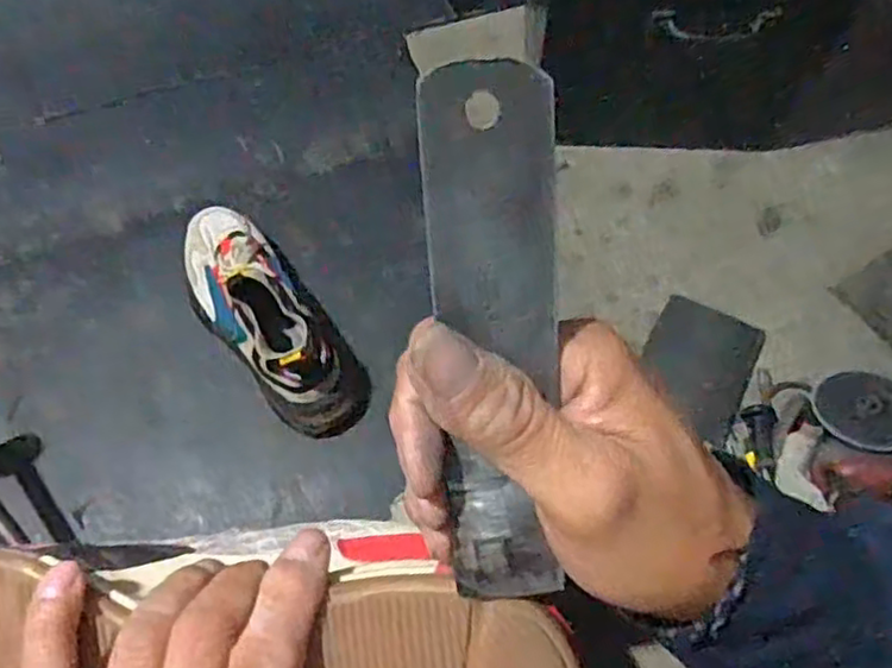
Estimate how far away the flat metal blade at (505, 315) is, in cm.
21.8
